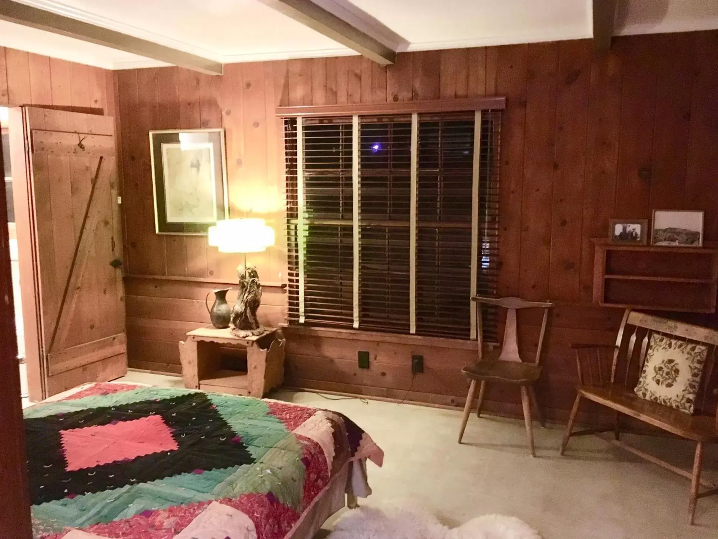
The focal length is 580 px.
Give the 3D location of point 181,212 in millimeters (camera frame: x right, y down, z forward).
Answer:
(-1404, -452, 4586)

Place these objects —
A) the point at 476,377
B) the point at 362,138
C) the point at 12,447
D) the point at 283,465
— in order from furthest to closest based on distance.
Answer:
the point at 362,138, the point at 476,377, the point at 283,465, the point at 12,447

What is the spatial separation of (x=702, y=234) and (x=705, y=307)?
1.41ft

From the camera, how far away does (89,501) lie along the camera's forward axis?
1.90m

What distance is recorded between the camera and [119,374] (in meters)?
4.69

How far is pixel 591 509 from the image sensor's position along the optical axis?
277 centimetres

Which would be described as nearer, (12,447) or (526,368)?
(12,447)

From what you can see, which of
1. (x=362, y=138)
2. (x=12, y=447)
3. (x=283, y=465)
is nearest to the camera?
(x=12, y=447)

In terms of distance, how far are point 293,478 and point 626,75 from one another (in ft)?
9.83

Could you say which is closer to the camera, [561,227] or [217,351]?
[561,227]

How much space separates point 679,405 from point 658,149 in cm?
151

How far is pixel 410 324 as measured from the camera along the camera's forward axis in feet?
13.3

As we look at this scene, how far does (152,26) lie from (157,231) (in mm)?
1682

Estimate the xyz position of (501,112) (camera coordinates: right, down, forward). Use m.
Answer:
(0.92, -1.01, 3.73)

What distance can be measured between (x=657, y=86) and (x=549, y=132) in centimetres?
64

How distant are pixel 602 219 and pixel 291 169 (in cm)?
216

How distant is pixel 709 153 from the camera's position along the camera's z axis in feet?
11.1

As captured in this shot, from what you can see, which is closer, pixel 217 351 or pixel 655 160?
pixel 655 160

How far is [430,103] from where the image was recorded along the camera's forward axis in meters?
3.82

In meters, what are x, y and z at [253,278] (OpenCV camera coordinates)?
(-0.76, 0.07, 4.18)

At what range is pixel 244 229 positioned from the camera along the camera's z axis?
4.00 m

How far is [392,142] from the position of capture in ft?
13.0

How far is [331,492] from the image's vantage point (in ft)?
7.95
